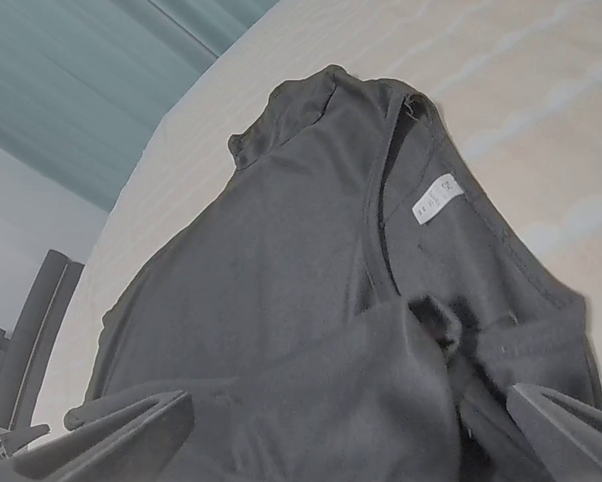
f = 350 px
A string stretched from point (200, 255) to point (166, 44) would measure one hundred fifty-nine centimetres.
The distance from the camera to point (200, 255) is forty centimetres.
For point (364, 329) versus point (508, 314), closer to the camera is point (508, 314).
